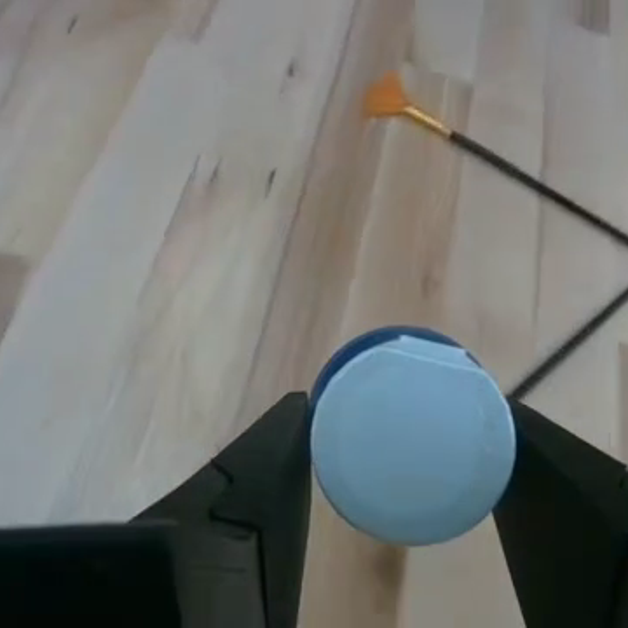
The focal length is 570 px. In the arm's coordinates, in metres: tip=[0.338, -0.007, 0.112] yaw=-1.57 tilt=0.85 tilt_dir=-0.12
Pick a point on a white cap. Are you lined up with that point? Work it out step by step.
White cap: pixel (412, 433)
Where the gripper would land if lowered vertically: (415, 417)
Gap right in the picture ~ -0.007 m
Gap up in the picture ~ -0.012 m
Picture right, in the arm's axes = (cos(yaw), sin(yaw)) = (cos(-1.57), sin(-1.57)) = (0.001, -1.000)
Picture up, in the arm's axes = (-sin(yaw), cos(yaw)) = (1.000, 0.001)
Move = gap right * picture right + gap up * picture up = -0.007 * (0.001, -1.000) + (-0.012) * (1.000, 0.001) = (-0.012, 0.007) m
Goal = tip + move = (0.338, -0.007) + (-0.012, 0.007) = (0.326, 0.000) m
Length of the move = sqrt((-0.012)**2 + 0.007**2) = 0.014 m
Lined up (within 0.02 m)? 0.014 < 0.02, so yes
